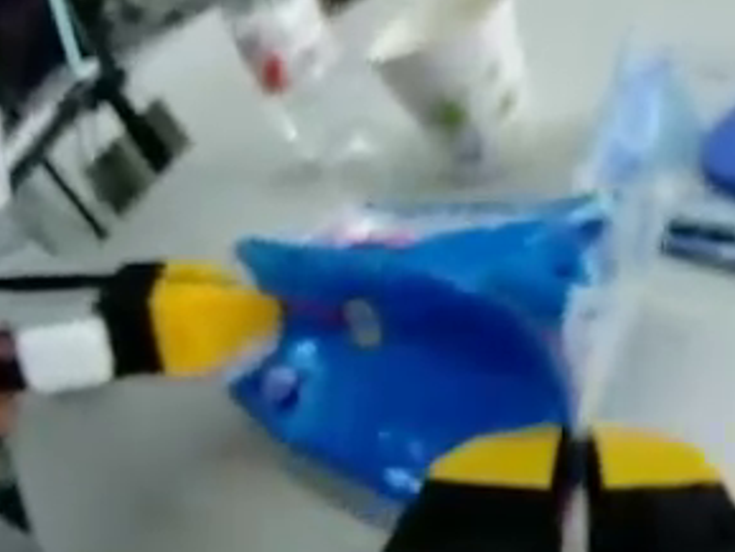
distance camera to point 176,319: 17 centimeters
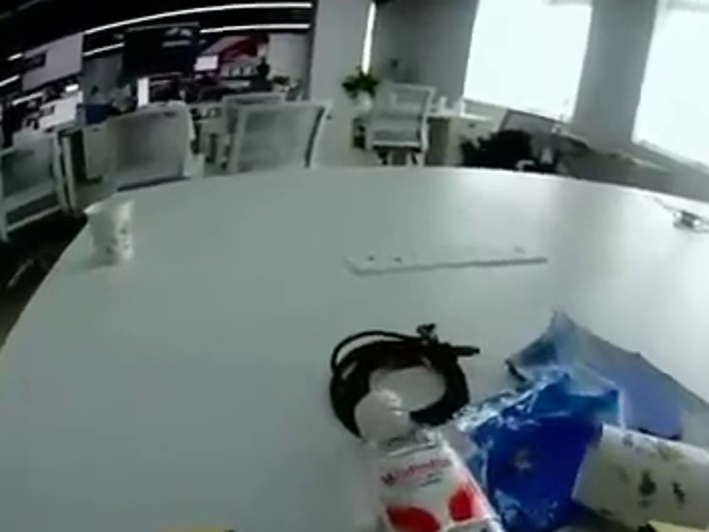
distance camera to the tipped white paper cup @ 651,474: 17 centimeters
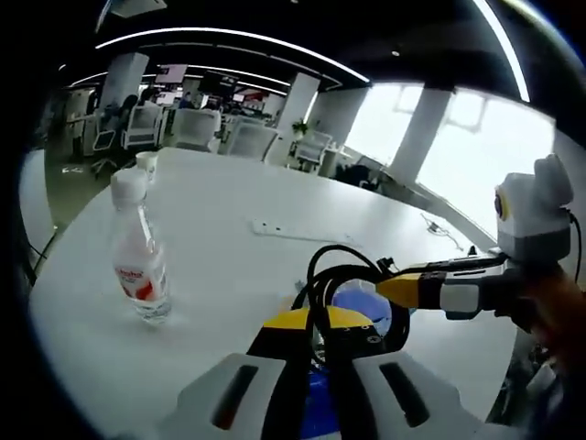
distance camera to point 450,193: 201 centimeters
